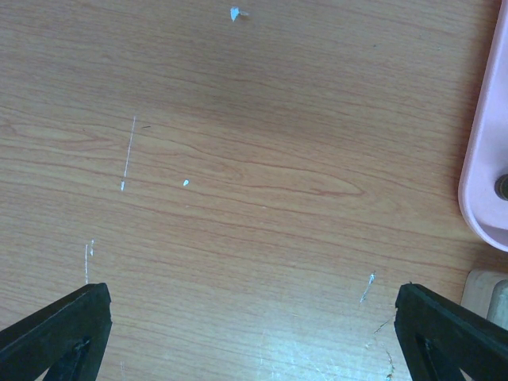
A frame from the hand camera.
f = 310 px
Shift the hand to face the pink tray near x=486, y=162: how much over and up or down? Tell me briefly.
I'd say 5.4 inches to the right and 0.4 inches up.
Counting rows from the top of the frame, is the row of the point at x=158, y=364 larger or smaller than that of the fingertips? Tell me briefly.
The row number is larger for the point at x=158, y=364.
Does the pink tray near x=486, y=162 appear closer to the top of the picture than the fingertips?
Yes.
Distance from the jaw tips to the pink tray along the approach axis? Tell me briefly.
Approximately 3.9 inches.
